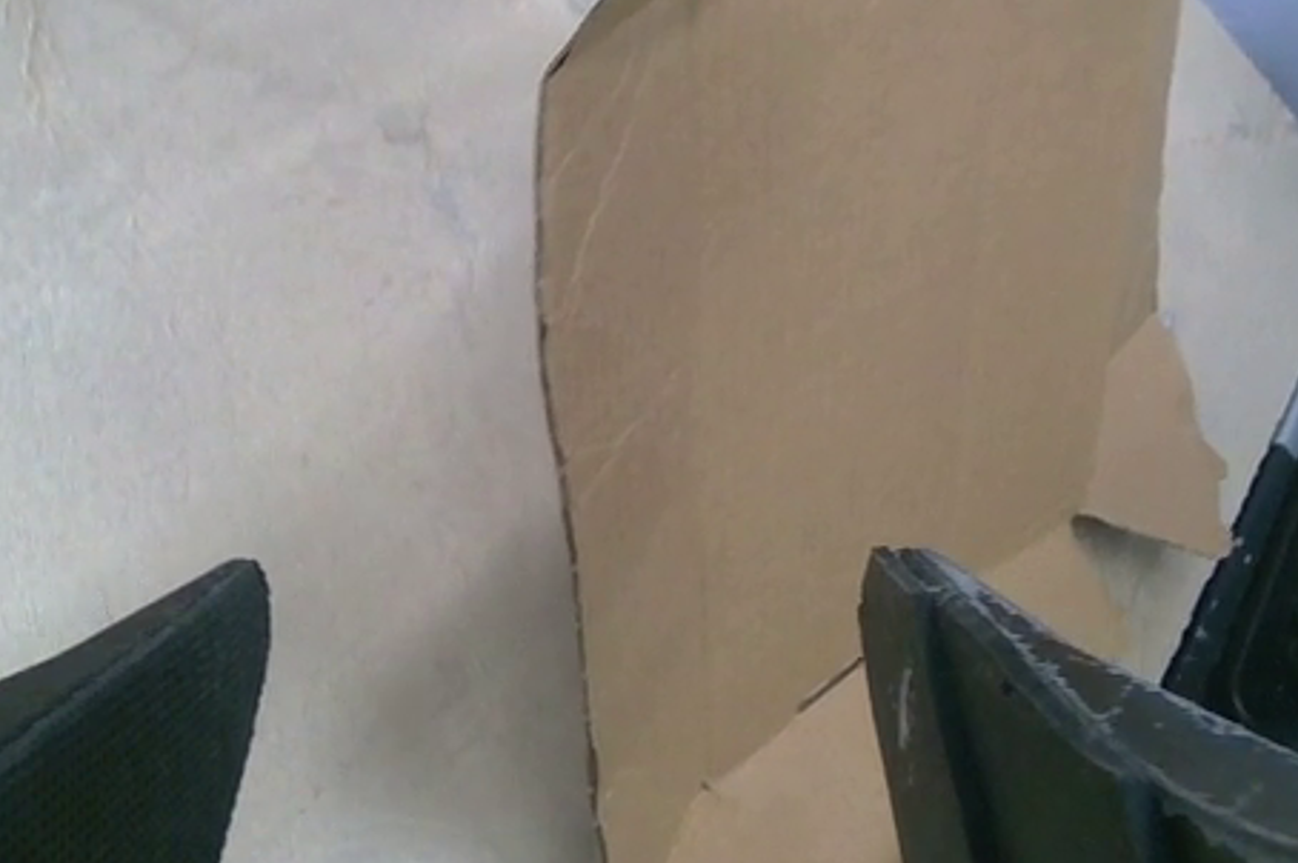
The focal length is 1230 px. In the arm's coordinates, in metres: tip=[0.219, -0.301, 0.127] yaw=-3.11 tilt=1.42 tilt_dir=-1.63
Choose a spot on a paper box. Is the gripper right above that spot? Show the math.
Paper box: pixel (867, 367)
Spot straight below the gripper: (313, 769)
Offset right in the image ≈ 0.084 m
Offset up in the image ≈ 0.076 m
Image right, in the arm's axes = (cos(yaw), sin(yaw)) = (cos(-3.11), sin(-3.11)) = (-1.000, -0.032)
Image up, in the arm's axes = (-sin(yaw), cos(yaw)) = (0.032, -1.000)
Move = offset right · image right + offset up · image up = 0.084 · (-1.000, -0.032) + 0.076 · (0.032, -1.000) = (-0.082, -0.079) m
Goal = tip + move = (0.219, -0.301) + (-0.082, -0.079) = (0.137, -0.380) m
Length of the move = √((-0.082)² + (-0.079)²) = 0.114 m
Lined up (within 0.02 m)? 0.114 ≥ 0.02, so no
